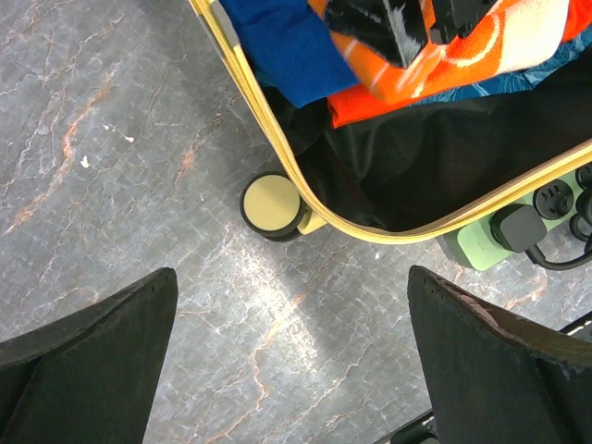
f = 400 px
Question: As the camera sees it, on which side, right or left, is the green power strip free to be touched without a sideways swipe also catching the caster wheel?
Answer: Right.

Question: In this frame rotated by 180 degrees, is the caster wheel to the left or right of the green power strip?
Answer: Right.

